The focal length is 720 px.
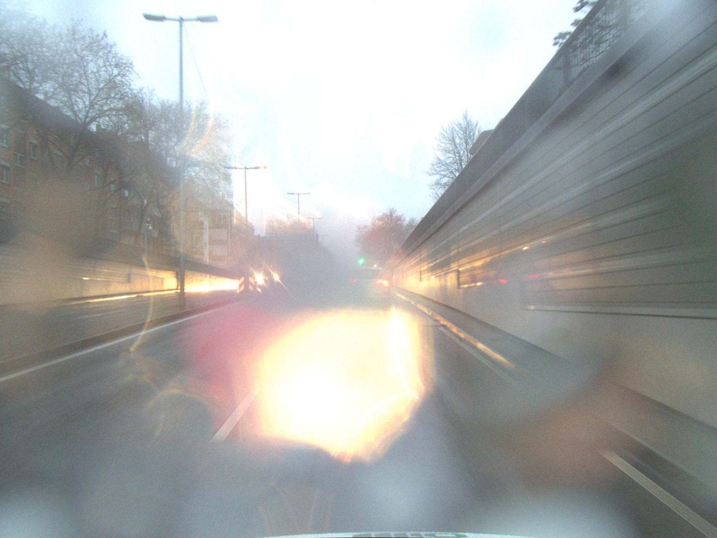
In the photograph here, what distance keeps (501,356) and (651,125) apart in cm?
542

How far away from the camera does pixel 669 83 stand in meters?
6.81

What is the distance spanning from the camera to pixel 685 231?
21.5 feet

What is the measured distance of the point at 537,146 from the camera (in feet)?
38.6

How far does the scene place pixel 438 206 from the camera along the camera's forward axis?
28.3 metres

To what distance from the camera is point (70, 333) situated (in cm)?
1374

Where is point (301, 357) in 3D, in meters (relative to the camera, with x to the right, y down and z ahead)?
(-3.03, 4.52, 38.82)

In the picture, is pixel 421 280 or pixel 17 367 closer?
pixel 17 367

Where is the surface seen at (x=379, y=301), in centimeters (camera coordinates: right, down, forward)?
(72, 104, 2447)

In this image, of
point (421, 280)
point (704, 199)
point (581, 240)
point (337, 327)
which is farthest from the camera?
point (421, 280)

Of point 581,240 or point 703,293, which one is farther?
point 581,240

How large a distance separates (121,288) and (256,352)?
11041 mm

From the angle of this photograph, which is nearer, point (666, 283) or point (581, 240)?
point (666, 283)

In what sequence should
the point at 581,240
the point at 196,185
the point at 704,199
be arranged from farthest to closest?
the point at 196,185 → the point at 581,240 → the point at 704,199

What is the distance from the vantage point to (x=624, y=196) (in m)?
8.00

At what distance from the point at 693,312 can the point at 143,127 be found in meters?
54.9

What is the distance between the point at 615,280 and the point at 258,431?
4495mm

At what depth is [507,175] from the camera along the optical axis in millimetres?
14183

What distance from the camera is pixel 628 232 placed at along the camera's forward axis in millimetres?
7872

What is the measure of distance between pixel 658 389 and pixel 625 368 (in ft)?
2.60

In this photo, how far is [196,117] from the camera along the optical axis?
235 ft

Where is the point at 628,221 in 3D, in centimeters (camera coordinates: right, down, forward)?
(298, -50, 792)

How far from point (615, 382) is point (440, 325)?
966cm
